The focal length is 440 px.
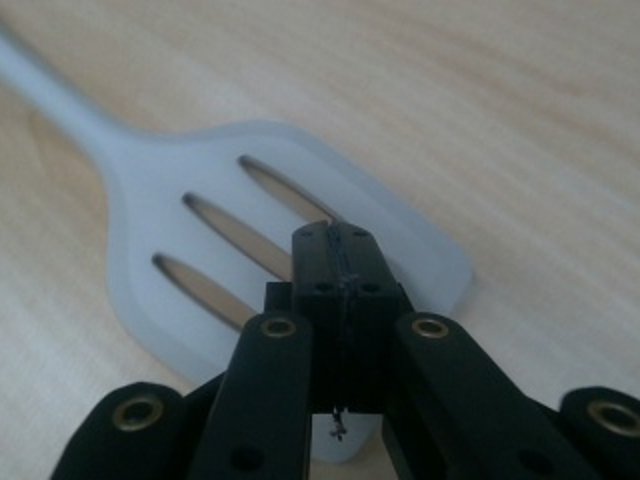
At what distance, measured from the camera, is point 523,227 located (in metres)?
0.136

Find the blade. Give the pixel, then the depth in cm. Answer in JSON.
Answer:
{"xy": [165, 201], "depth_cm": 13.6}

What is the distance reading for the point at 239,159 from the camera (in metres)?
0.143

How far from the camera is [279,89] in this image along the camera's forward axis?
155 mm

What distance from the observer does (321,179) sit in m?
0.141

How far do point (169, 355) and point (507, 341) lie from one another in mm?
92

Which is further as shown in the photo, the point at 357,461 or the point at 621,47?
the point at 621,47

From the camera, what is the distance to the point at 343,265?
3.48 inches

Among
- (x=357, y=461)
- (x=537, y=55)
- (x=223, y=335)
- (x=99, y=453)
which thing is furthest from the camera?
(x=537, y=55)

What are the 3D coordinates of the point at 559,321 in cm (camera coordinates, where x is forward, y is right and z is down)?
(12.4, 6.5, 2.2)

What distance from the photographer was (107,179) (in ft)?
0.453

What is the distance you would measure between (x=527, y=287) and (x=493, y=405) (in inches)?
3.17

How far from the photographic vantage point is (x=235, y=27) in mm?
168

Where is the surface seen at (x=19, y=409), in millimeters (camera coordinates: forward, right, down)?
(109, -80, 45)

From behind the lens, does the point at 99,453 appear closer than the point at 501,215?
Yes

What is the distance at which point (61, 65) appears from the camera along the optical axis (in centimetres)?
15.8

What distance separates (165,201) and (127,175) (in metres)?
0.017

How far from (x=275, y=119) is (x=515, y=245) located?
87 mm
